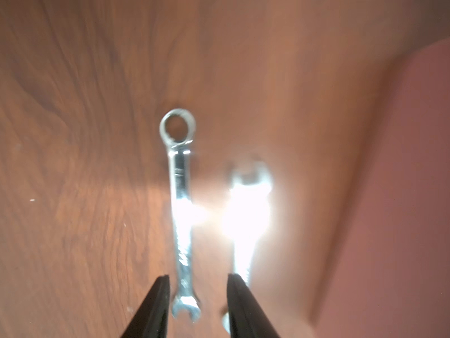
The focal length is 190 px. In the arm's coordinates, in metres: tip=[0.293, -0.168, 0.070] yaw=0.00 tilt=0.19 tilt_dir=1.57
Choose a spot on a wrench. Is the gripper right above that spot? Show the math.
Wrench: pixel (186, 302)
Going straight down, the gripper lands at: (201, 217)
Error right in the image ≈ -0.014 m
Error up in the image ≈ -0.082 m
Image right, in the arm's axes = (cos(yaw), sin(yaw)) = (cos(0.00), sin(0.00)) = (1.000, 0.000)
Image up, in the arm's axes = (-sin(yaw), cos(yaw)) = (0.000, 1.000)
Move = error right * image right + error up * image up = -0.014 * (1.000, 0.000) + (-0.082) * (0.000, 1.000) = (-0.014, -0.082) m
New position = tip + move = (0.293, -0.168) + (-0.014, -0.082) = (0.279, -0.250) m
Length of the move = sqrt((-0.014)^2 + (-0.082)^2) = 0.083 m
Lined up (within 0.02 m)? 0.083 >= 0.02, so no
